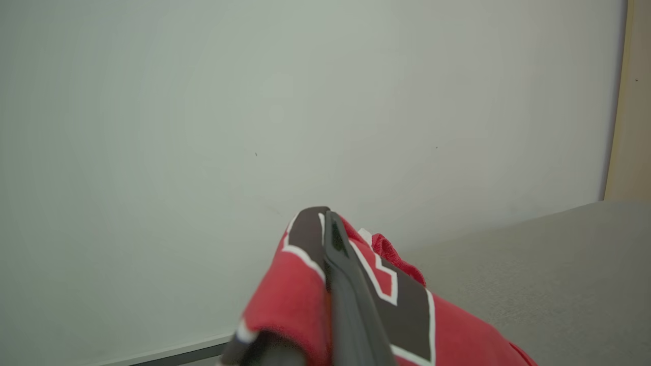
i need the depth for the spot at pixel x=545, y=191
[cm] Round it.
90 centimetres
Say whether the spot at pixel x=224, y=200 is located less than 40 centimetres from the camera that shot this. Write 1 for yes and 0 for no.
0
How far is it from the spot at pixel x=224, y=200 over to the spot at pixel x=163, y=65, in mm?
351 millimetres
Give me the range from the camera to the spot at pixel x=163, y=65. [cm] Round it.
57 centimetres
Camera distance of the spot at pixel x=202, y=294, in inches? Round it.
28 inches
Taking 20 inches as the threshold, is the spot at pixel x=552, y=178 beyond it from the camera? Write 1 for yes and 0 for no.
1
